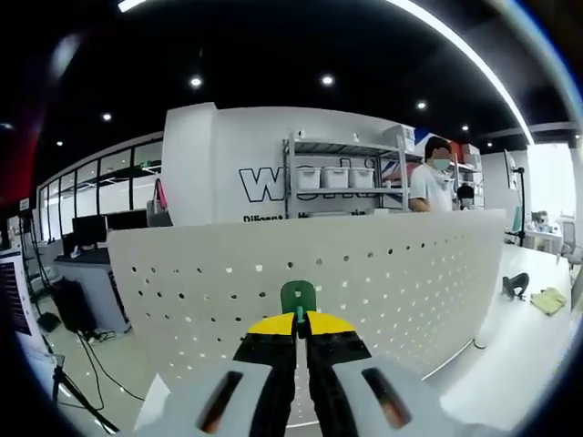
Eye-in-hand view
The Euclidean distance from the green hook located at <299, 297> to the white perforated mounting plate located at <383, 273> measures 0.106 m.
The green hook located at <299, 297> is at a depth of 0.121 m.
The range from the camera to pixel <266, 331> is 0.086 m.
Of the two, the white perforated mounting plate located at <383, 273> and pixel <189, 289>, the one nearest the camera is pixel <189, 289>.
